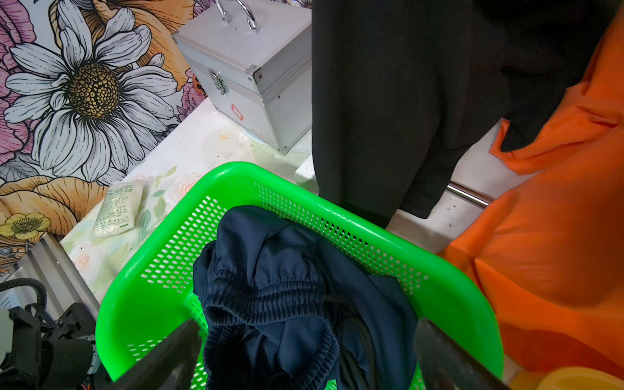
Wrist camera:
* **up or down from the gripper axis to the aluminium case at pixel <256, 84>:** Up.
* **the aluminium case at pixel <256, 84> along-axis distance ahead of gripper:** 11.3 inches.
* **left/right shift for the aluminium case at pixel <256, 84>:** Left: 2.9 inches.
